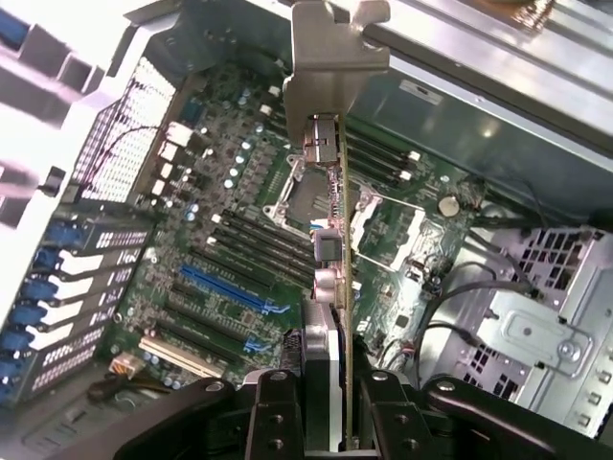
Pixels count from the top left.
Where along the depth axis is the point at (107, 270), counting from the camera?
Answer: Approximately 32.4 cm.
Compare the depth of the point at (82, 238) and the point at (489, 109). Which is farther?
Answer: The point at (82, 238), I'd say.
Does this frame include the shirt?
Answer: Nope
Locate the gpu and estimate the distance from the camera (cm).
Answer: (331, 288), 14.3 cm
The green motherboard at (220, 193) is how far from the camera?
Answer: Estimated at 37.5 cm.
